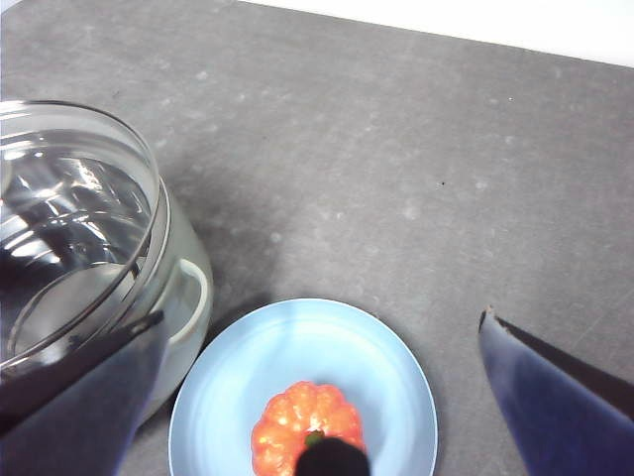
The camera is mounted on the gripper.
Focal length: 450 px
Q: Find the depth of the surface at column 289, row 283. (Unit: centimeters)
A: 43.2
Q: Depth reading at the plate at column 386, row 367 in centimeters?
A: 37.2
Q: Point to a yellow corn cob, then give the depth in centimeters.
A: No yellow corn cob in view
